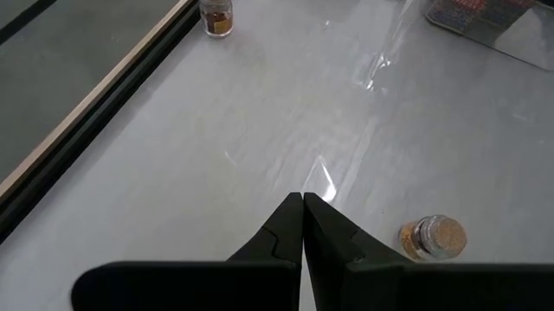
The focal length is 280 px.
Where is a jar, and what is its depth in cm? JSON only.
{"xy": [214, 25], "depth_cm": 36.6}
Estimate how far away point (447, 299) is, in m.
0.035
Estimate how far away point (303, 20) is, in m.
0.411
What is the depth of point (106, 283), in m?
0.033
